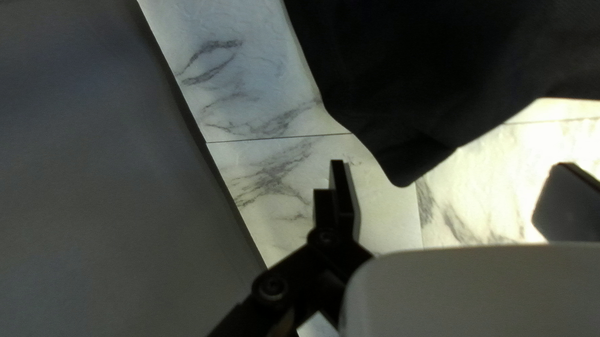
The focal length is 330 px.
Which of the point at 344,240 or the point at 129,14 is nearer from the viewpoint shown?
the point at 344,240

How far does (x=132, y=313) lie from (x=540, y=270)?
0.835 feet

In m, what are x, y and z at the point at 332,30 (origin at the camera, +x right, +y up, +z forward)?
(0.016, 0.077, 0.178)

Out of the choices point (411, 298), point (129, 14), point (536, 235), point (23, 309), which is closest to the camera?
point (411, 298)

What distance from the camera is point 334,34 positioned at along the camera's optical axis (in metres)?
0.18

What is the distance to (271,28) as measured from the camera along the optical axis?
0.19 meters

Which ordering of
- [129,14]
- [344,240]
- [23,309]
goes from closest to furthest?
[344,240] < [23,309] < [129,14]

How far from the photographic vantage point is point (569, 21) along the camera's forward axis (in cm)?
12.8

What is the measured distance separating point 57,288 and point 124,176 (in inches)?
3.07

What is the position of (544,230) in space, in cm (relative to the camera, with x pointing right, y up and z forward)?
(10.0, -2.2, 14.2)

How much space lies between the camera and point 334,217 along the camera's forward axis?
11.8 cm

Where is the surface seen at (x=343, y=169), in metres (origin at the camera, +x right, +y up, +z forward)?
(0.016, 0.003, 0.137)

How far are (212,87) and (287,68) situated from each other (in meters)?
0.06

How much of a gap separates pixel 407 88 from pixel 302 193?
0.388ft

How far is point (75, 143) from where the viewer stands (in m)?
0.21

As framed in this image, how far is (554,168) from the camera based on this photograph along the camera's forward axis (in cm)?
14.0

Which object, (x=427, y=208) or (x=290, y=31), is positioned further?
(x=427, y=208)

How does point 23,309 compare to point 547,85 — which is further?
point 23,309

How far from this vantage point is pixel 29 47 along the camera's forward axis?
189mm

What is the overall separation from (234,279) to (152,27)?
23.2 centimetres

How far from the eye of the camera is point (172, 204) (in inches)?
10.72

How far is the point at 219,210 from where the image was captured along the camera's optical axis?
1.034 feet

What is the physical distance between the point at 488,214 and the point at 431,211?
0.111 feet
